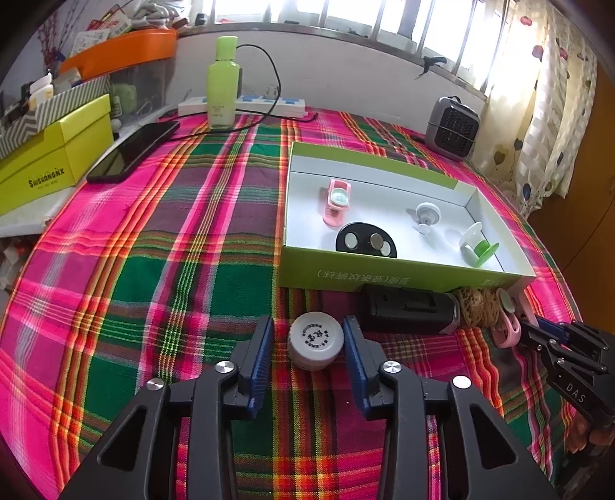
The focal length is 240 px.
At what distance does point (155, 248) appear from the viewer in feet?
0.485

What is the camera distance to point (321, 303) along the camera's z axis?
14.3cm

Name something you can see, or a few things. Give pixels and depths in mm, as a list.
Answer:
- jar [316, 339]: 110 mm

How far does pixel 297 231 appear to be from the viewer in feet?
0.587

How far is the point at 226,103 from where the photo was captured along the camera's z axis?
0.920 feet

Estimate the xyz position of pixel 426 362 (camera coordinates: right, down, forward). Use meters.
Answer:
(0.074, 0.063, 0.125)

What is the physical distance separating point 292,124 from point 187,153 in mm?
187

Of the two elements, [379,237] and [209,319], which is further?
[379,237]

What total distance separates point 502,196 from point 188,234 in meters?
0.569

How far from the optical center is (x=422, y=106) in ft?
1.733

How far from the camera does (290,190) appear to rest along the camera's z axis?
0.695ft

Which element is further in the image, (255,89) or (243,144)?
(255,89)

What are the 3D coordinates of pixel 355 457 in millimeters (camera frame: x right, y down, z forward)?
(24, 97, 86)

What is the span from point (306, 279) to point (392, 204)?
14.2 cm

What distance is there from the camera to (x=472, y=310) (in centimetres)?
12.6

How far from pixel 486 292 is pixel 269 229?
17.6 centimetres

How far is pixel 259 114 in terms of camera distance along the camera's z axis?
1.214 ft

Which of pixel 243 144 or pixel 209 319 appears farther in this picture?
pixel 243 144
